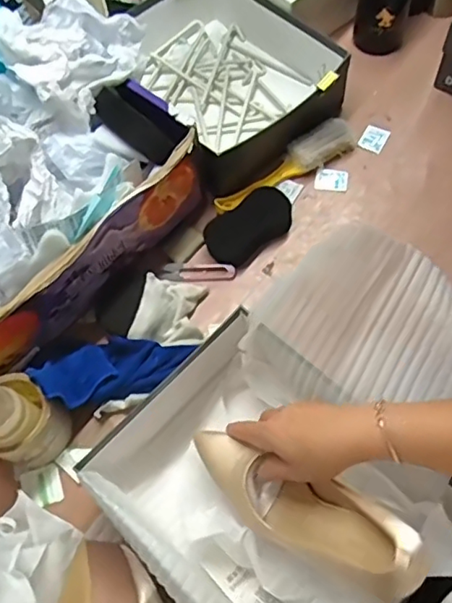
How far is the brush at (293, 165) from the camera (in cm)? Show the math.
Opposite edges: (213, 202), (351, 129)
Actual size across the view: about 21.9 cm
Size in the image = sqrt((351 - 213)^2 + (202 - 129)^2) = 156 px
Focal length: about 570 px
Depth = focal length * actual size / size in the image = 570 * 21.9 / 156 = 80.0 cm
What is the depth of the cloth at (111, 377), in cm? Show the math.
Opposite edges: (41, 391), (196, 345)
Actual size across the view: about 19.1 cm
Size in the image = sqrt((196 - 41)^2 + (391 - 345)^2) = 162 px
Depth = focal length * actual size / size in the image = 570 * 19.1 / 162 = 67.2 cm
